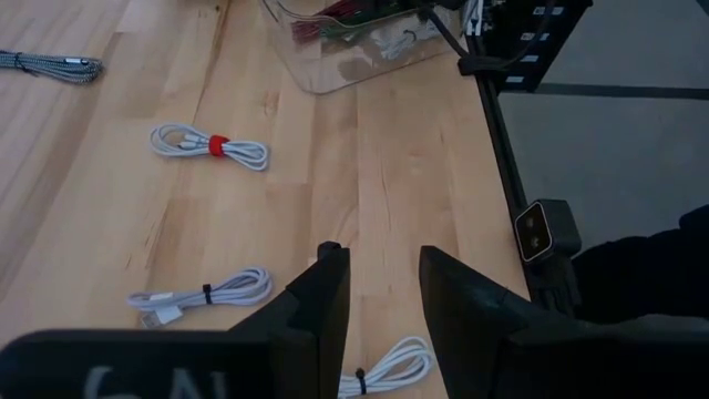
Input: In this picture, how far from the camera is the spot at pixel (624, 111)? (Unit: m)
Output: About 1.655 meters.
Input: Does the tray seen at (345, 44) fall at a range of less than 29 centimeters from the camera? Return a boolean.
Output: False
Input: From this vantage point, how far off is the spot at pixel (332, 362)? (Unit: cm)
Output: About 7.6 centimeters.
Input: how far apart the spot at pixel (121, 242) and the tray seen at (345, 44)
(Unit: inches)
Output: About 13.9 inches.
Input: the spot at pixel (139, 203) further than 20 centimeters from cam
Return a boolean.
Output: True
